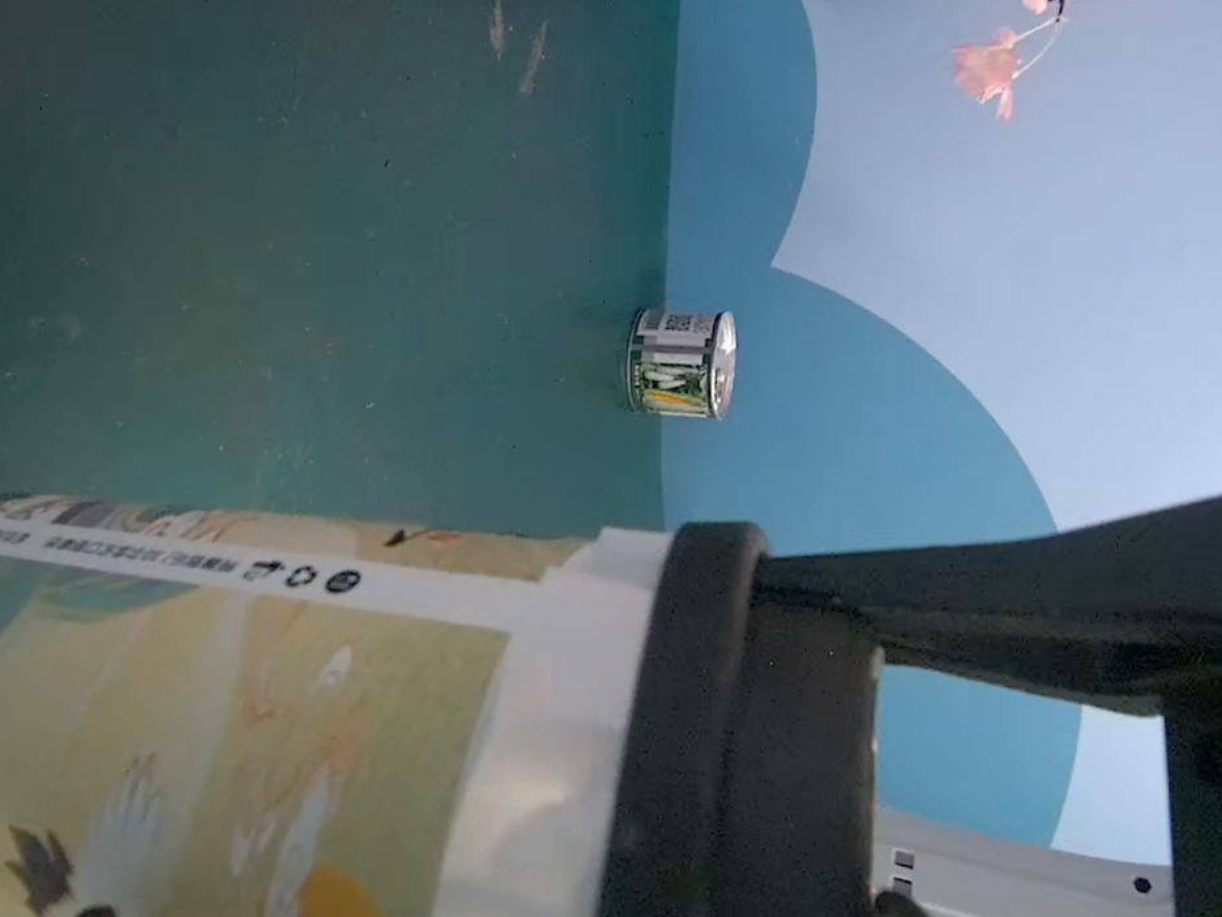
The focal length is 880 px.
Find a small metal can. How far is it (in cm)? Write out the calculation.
Pixel: (679, 369)
Edge pixels: (677, 416), (684, 313)
Apparent span = sqrt((684 - 677)^2 + (416 - 313)^2) = 103 px
Actual span ≈ 6.6 cm
Depth = focal length * actual span / apparent span = 880 * 6.6 / 103 = 56.4 cm
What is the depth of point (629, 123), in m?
0.545
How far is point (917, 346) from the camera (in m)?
0.599
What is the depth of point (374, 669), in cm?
9.9
